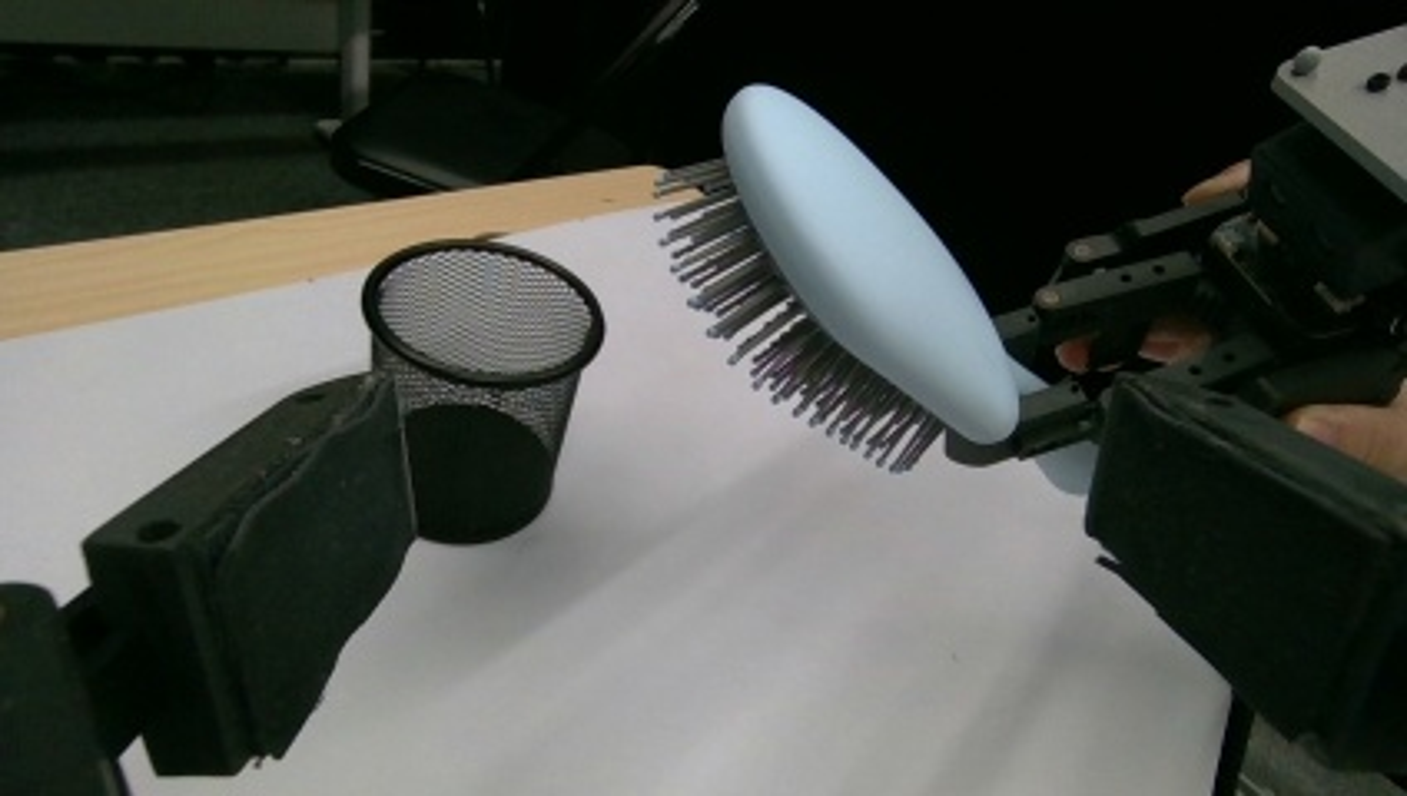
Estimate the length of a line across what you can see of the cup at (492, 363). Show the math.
True size ≈ 12.3 cm
Opposite edges: (465, 239), (528, 521)
Apparent size = sqrt((528 - 465)^2 + (521 - 239)^2) = 289 px
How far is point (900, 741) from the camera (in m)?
0.303
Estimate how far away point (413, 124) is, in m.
1.030
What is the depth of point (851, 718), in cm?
30.3
